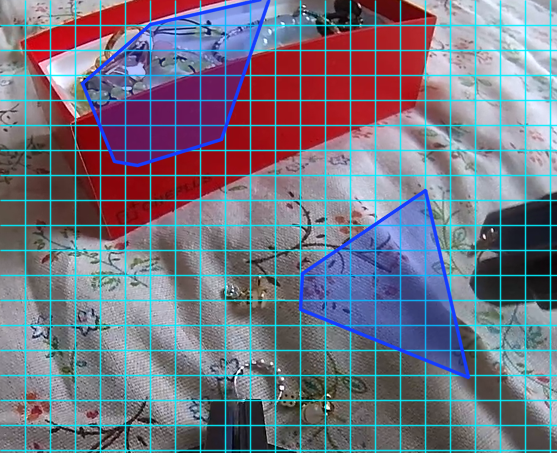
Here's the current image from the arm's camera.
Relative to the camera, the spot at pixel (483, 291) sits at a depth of 132 millimeters.
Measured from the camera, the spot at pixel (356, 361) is 131 millimeters away.
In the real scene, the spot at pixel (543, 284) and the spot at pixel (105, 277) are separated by 144 millimeters, point to point.
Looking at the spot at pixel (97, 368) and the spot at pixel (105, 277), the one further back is the spot at pixel (105, 277).
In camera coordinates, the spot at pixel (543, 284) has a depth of 112 millimeters.
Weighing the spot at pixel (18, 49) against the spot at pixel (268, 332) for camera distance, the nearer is the spot at pixel (268, 332).
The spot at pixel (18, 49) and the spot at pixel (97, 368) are 274 millimeters apart.
